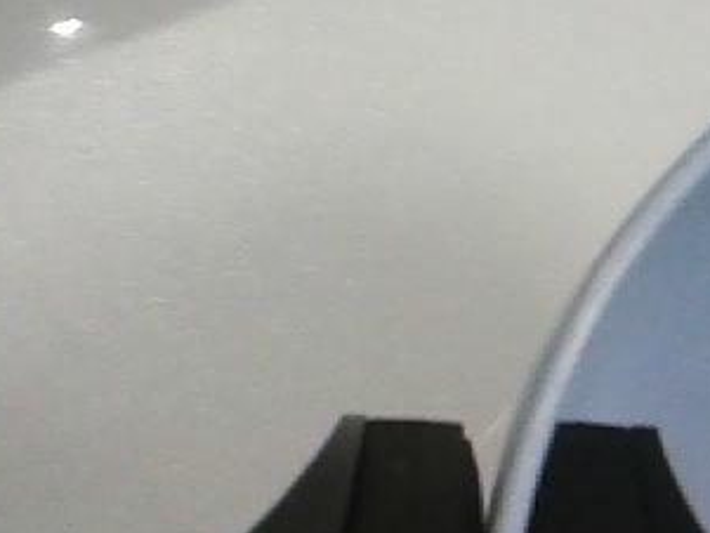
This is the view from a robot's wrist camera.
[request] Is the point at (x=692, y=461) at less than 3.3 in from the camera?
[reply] Nope
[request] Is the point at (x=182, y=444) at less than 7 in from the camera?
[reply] Nope
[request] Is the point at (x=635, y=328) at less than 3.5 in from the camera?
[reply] Nope
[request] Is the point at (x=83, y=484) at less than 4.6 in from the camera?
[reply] Nope
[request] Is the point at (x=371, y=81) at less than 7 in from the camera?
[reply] Nope
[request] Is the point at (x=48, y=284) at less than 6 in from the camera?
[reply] Nope
